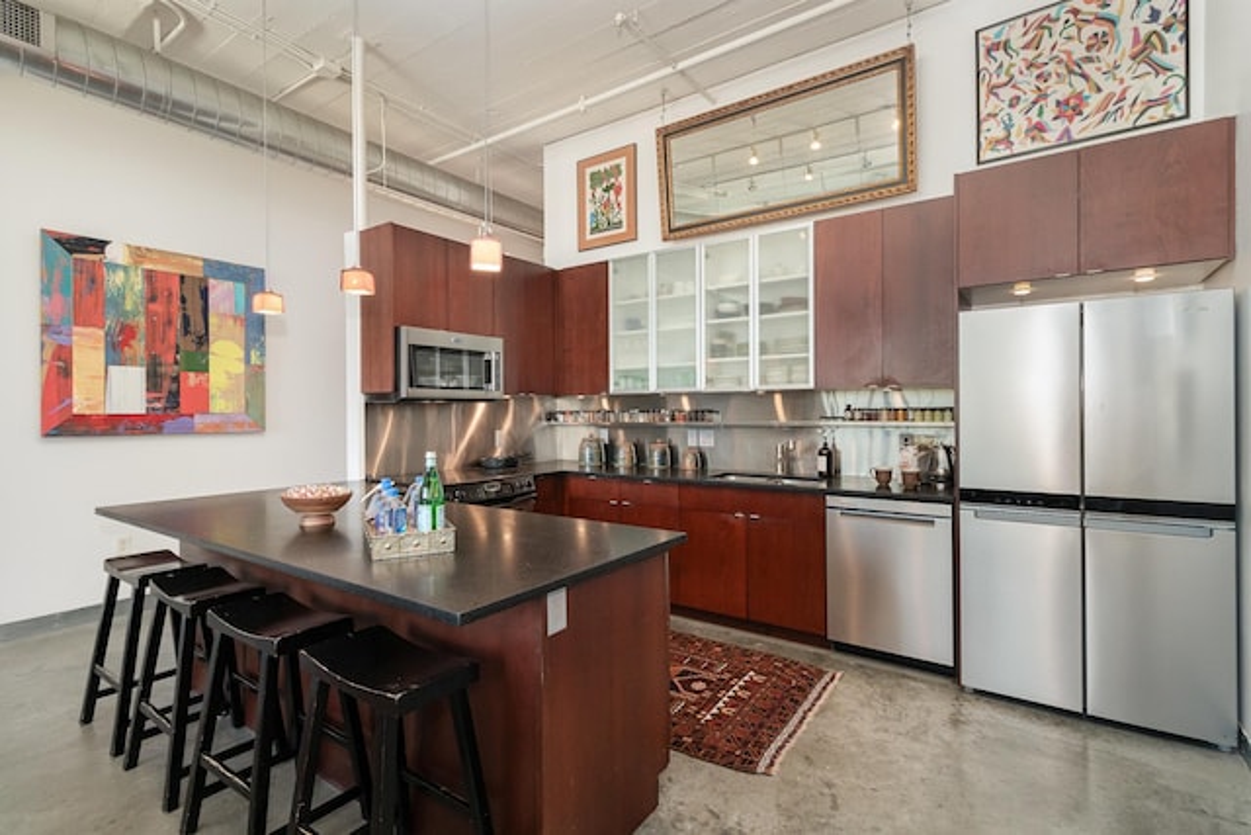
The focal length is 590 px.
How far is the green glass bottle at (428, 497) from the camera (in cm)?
196.5
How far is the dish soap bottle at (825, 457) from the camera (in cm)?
385.9
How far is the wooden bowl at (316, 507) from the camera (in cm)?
233.6
